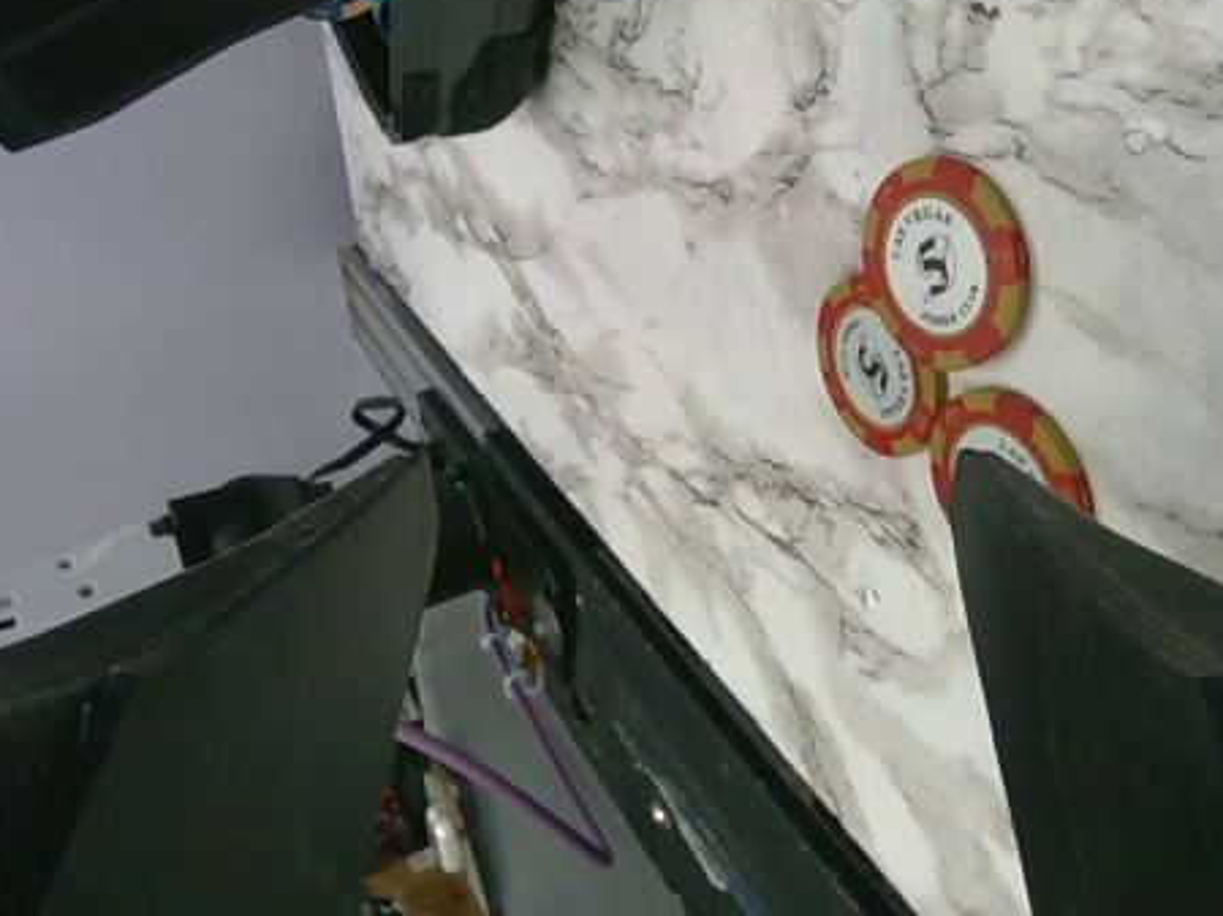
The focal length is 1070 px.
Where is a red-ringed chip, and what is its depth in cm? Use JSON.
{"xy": [941, 235], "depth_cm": 19.6}
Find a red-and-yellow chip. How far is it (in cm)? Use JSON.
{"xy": [996, 422], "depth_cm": 19.7}
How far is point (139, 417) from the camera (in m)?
0.726
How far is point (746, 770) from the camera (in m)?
0.356
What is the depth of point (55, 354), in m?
0.682
